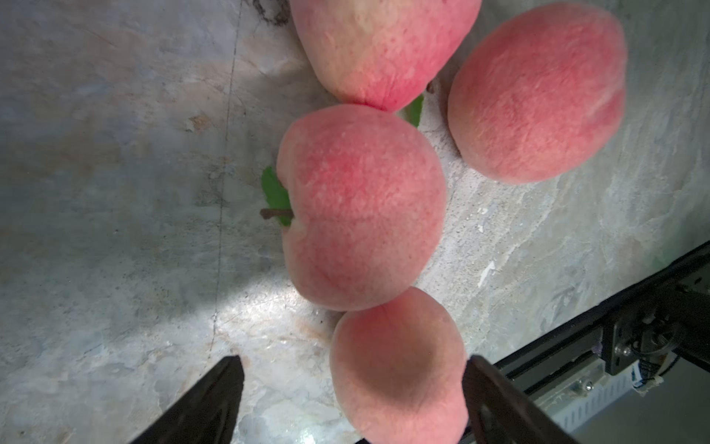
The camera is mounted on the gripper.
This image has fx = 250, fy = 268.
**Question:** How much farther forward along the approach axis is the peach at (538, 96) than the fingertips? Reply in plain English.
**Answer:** Ignoring sideways offset, the peach at (538, 96) is ahead of the fingertips along the approach axis by 2.1 inches.

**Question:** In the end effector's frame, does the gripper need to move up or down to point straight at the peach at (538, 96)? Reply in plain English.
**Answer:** To aim directly at the peach at (538, 96), the end effector must shift, in its own frame, up.

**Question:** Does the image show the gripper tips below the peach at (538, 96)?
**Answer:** Yes.

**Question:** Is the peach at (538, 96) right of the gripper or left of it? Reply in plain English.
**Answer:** To grasp the peach at (538, 96), the jaws have to slide right.

